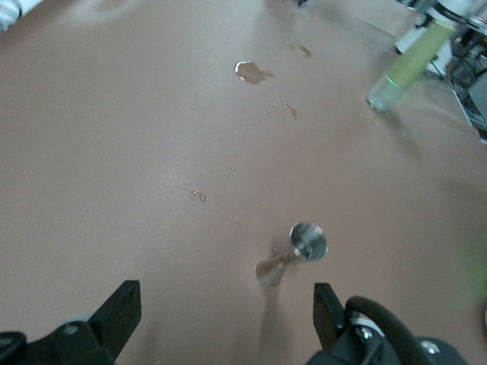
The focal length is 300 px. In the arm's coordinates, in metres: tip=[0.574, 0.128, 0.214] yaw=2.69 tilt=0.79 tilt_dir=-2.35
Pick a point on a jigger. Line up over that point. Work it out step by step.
Jigger: pixel (308, 241)
Spot straight below the gripper: (177, 353)
Error right in the picture: about 0.127 m
Error up in the picture: about 0.108 m
Picture right, in the arm's axes = (cos(yaw), sin(yaw)) = (cos(2.69), sin(2.69)) = (-0.900, 0.436)
Picture up, in the arm's axes = (-sin(yaw), cos(yaw)) = (-0.436, -0.900)
Move = error right * picture right + error up * picture up = 0.127 * (-0.900, 0.436) + 0.108 * (-0.436, -0.900) = (-0.161, -0.042) m
Target = tip + move = (0.574, 0.128) + (-0.161, -0.042) = (0.413, 0.086) m
Length of the move = sqrt((-0.161)^2 + (-0.042)^2) = 0.166 m
Already lined up (within 0.02 m)? 0.166 >= 0.02, so no
